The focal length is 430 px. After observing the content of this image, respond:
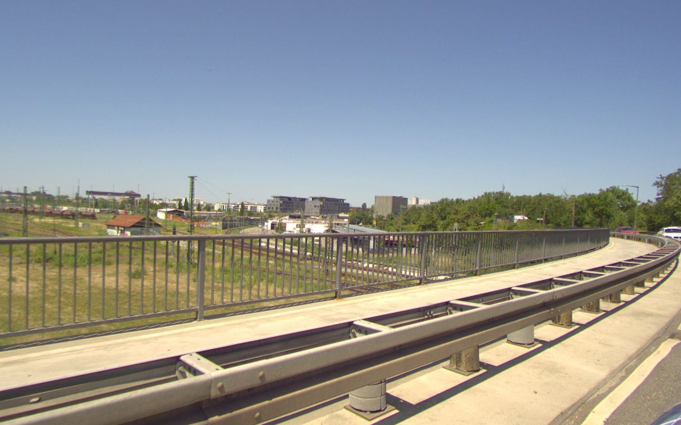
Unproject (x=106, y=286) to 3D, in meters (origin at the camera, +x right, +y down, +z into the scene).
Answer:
(-27.33, 8.28, 48.05)

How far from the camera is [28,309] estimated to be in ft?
117

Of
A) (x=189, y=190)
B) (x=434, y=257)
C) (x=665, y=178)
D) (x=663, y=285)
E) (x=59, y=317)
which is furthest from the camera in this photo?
(x=665, y=178)

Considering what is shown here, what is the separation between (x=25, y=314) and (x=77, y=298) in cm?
768

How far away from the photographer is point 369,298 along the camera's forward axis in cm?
4663

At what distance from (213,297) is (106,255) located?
35.9 meters

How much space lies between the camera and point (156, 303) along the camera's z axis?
135ft

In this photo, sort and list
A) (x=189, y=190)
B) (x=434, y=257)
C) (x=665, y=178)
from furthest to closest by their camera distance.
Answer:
(x=665, y=178) > (x=189, y=190) > (x=434, y=257)

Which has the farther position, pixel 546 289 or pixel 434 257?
pixel 434 257

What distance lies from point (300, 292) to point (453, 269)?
41235 mm

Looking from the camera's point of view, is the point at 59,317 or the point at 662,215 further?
the point at 662,215

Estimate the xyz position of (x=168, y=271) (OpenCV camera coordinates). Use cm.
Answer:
(-2525, 835, 6141)

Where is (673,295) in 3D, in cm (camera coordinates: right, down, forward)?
(645, 156, 887)

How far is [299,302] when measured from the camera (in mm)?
44820

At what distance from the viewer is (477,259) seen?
10100 mm

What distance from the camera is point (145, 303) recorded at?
40900 millimetres

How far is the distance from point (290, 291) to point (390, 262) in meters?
44.0

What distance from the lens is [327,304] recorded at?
44289mm

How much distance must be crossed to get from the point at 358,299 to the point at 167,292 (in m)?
21.4

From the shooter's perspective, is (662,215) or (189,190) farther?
(662,215)

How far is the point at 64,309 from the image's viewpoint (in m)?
36.5

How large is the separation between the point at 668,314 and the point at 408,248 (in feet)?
13.4

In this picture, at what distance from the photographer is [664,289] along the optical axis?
9545mm
